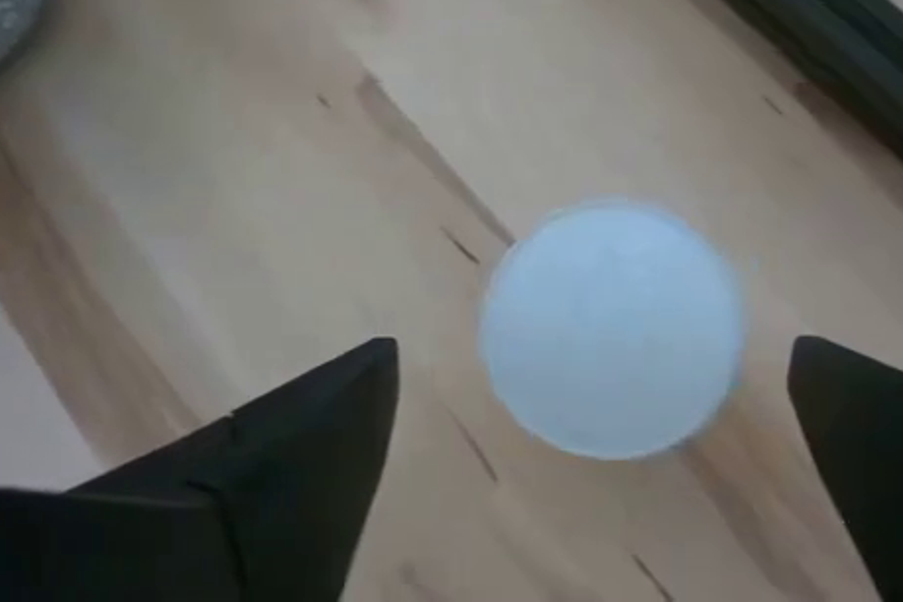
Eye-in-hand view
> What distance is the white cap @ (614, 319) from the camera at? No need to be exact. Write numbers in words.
Eleven centimetres
